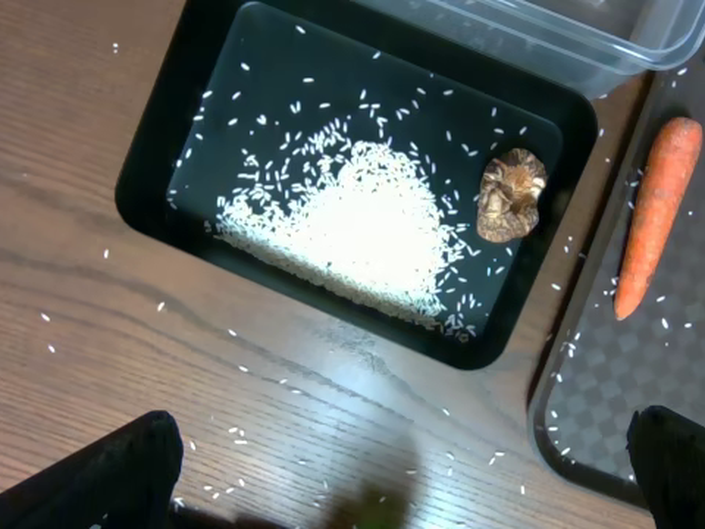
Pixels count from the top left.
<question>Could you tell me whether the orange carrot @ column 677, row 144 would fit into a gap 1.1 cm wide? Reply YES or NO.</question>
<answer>NO</answer>
